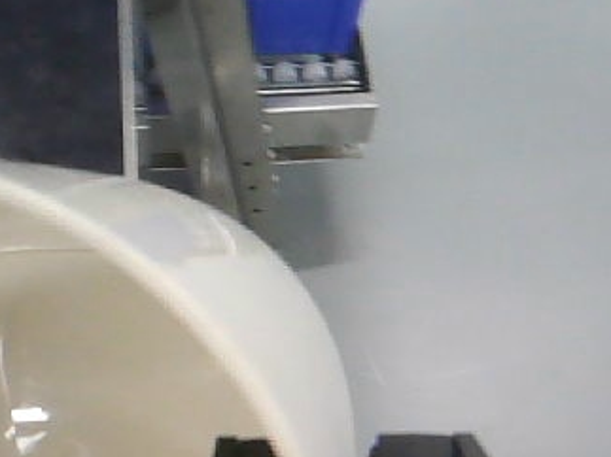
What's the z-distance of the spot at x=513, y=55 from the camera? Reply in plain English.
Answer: The camera is separated from the spot at x=513, y=55 by 1472mm.
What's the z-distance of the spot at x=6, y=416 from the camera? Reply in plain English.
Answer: The camera is separated from the spot at x=6, y=416 by 177mm.
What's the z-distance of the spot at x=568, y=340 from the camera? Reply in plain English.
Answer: The camera is separated from the spot at x=568, y=340 by 1229mm.
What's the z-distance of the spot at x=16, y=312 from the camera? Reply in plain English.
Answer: The camera is separated from the spot at x=16, y=312 by 174mm.
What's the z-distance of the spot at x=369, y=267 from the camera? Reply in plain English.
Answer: The camera is separated from the spot at x=369, y=267 by 1304mm.
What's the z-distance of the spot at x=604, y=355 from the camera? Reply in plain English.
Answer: The camera is separated from the spot at x=604, y=355 by 1210mm.
